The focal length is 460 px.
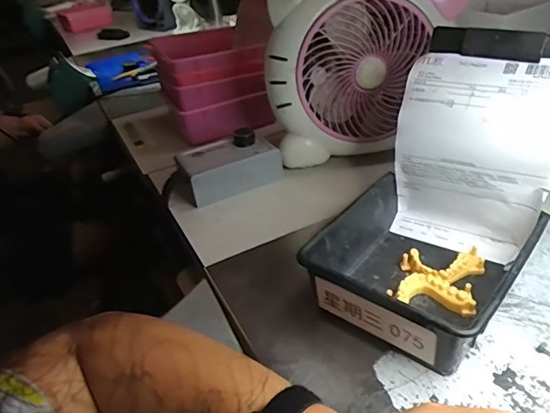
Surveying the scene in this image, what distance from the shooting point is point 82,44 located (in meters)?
1.250

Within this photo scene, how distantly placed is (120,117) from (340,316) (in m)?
0.661

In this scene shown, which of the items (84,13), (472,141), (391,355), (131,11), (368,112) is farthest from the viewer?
(131,11)

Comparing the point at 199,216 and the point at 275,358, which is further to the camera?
the point at 199,216

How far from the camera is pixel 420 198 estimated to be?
51.2 centimetres

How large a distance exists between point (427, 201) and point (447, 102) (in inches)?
4.45

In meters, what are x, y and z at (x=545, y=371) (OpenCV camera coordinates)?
(0.214, 0.130, 0.366)

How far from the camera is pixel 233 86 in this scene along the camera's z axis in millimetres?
725

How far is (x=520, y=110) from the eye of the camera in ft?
1.353

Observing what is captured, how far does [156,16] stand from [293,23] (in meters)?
1.119

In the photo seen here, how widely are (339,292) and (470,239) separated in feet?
0.579

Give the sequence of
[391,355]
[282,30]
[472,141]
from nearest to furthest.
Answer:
[391,355], [472,141], [282,30]

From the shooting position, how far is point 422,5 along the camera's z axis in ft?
1.912

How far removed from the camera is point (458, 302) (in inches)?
16.30

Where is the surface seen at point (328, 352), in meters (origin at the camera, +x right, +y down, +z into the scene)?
(0.046, 0.126, 0.400)

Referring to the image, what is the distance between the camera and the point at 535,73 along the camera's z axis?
414mm

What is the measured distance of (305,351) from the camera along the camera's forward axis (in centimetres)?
40.4

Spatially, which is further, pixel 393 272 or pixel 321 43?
pixel 321 43

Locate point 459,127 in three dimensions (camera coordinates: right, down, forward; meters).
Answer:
(0.176, -0.075, 0.442)

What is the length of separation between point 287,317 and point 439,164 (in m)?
0.216

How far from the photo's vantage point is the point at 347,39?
0.618 meters

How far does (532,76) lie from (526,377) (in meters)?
0.258

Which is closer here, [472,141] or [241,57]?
[472,141]
